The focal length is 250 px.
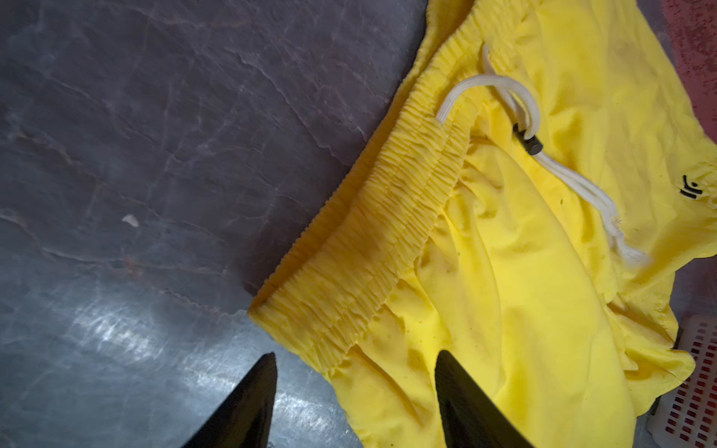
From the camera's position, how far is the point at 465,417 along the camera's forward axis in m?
0.070

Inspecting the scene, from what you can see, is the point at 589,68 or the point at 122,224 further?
the point at 589,68

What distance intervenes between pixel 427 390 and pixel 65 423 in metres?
0.161

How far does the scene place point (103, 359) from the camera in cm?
10.5

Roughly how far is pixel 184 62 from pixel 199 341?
0.387 feet

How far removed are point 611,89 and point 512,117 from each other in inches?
5.04

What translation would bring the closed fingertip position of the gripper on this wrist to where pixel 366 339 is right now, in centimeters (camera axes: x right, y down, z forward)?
(0.6, 0.5, 3.5)

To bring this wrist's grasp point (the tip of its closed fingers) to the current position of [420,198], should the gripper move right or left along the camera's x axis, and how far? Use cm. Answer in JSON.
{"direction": "right", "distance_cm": 3.4}

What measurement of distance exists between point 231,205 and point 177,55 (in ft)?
0.208

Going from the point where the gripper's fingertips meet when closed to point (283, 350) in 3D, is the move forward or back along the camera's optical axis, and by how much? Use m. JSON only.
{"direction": "forward", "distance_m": 0.042}

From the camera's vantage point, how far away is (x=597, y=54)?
0.185 metres

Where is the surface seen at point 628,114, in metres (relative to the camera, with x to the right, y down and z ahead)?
(0.239, -0.089, 0.220)

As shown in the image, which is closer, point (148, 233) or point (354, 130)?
point (148, 233)

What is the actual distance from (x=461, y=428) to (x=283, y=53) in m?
0.160

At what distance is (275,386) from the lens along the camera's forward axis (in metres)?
0.094

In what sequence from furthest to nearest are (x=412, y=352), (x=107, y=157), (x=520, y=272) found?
(x=520, y=272) → (x=412, y=352) → (x=107, y=157)

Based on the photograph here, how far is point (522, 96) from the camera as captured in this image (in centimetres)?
14.3

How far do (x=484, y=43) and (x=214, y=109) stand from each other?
146 millimetres

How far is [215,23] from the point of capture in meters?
0.113

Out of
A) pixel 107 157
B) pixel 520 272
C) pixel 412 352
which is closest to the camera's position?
pixel 107 157

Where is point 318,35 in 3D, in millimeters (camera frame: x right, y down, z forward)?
(-20, -91, 132)

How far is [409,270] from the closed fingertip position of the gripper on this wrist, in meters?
0.058

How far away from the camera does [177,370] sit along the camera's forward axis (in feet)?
0.381

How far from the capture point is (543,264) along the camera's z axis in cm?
16.7

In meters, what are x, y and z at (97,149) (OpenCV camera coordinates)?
(-0.102, -0.027, 0.099)

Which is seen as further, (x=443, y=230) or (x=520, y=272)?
(x=520, y=272)

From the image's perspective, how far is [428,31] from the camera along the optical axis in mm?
146
